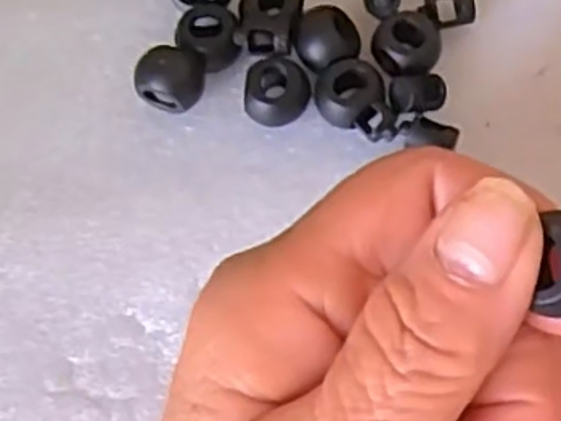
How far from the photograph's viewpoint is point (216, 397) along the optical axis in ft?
0.496

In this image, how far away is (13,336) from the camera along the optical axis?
0.727ft

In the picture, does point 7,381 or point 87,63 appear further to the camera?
point 87,63

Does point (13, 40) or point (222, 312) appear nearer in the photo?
point (222, 312)

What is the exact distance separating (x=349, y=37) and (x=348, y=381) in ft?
0.385

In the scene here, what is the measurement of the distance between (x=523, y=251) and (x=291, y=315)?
0.130ft

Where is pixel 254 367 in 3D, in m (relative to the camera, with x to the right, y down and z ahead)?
(-0.004, 0.026, 0.151)

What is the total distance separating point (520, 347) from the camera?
0.164m

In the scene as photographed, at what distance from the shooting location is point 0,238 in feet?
0.757

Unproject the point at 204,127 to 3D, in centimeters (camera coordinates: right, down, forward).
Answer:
(-2.0, -2.2, 23.9)

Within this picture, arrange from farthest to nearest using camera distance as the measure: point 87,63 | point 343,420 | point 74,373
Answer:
1. point 87,63
2. point 74,373
3. point 343,420

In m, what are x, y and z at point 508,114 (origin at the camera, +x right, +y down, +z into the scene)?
(0.060, -0.025, 0.234)

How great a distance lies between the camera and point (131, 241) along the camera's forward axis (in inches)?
8.98

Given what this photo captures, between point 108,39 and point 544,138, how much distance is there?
0.396ft

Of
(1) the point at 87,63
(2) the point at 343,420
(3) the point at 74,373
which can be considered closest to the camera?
(2) the point at 343,420

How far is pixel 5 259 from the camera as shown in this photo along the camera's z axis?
22.8cm

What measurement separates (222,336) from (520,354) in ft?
0.179

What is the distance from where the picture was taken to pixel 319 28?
22.8cm

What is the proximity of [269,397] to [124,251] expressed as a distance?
88mm

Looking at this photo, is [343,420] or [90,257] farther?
[90,257]

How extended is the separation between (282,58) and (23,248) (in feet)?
0.266

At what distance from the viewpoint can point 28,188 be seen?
235 millimetres

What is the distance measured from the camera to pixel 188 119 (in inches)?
9.43
